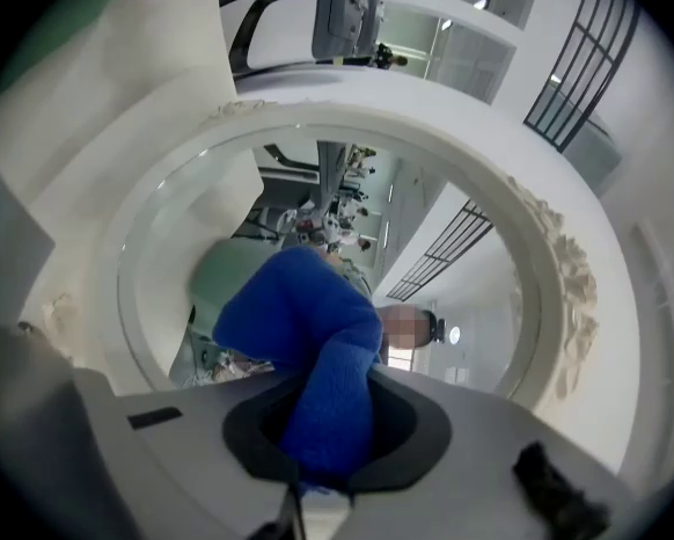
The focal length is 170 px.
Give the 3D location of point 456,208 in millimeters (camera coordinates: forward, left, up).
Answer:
(2566, -2031, 1069)

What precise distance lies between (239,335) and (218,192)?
62.8 cm

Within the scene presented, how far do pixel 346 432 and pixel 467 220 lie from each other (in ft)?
12.51

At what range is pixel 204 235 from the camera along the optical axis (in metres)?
0.53

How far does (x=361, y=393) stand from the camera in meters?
0.07

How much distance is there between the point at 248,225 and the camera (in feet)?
4.88

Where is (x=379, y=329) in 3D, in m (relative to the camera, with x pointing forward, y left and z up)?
(0.102, -0.026, -0.036)

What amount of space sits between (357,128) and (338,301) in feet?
1.06

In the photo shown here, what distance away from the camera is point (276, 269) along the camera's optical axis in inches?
4.34

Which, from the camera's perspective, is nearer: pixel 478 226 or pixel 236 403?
pixel 236 403

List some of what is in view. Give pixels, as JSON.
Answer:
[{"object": "mirror", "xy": [176, 246]}, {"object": "cloth", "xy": [315, 360]}]

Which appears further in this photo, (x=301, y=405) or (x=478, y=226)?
(x=478, y=226)

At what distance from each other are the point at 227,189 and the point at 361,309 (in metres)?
0.69

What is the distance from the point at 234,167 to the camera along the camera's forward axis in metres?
0.54

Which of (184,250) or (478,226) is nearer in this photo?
(184,250)

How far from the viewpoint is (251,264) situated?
1.894 feet

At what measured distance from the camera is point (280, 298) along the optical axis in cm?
10.6

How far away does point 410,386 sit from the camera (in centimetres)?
6.8
